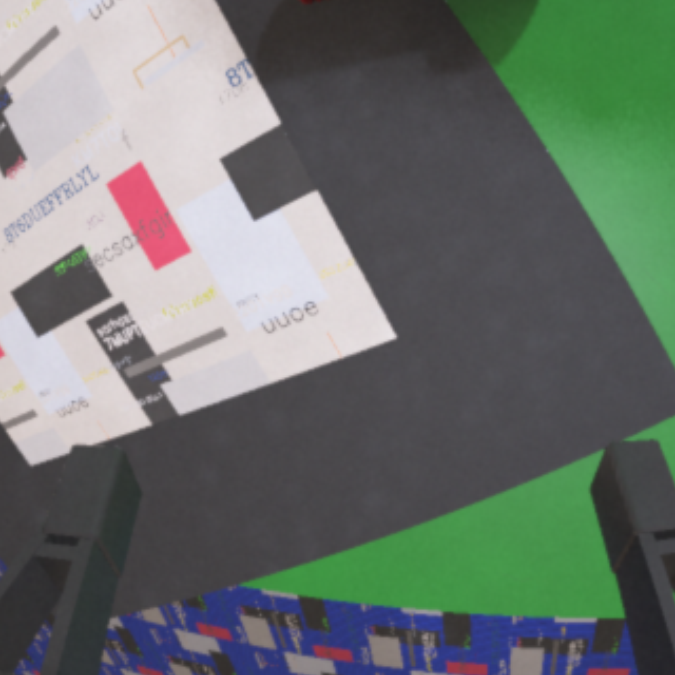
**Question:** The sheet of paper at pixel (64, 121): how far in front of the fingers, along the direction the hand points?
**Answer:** 0.143m

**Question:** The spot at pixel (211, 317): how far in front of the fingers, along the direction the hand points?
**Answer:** 0.114m

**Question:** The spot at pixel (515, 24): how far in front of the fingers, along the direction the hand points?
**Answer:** 0.113m

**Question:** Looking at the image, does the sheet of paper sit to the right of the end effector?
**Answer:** no

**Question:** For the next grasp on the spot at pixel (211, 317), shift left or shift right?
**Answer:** left

